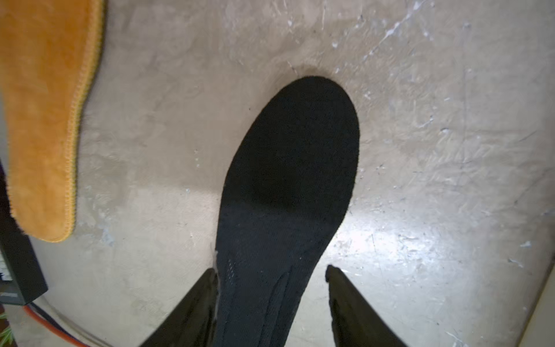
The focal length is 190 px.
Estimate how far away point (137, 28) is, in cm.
12.4
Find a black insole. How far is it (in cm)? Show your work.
Location: (291, 156)
Edges: (221, 197), (335, 233)
Size in pixels = sqrt((335 - 221)^2 + (233 - 197)^2) = 120 px
Actual size: about 8.1 cm
Distance = focal length * actual size / size in pixels = 190 * 8.1 / 120 = 12.8 cm
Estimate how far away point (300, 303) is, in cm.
15.0
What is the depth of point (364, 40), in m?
0.106
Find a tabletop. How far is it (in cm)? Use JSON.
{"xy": [420, 150], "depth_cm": 11.4}
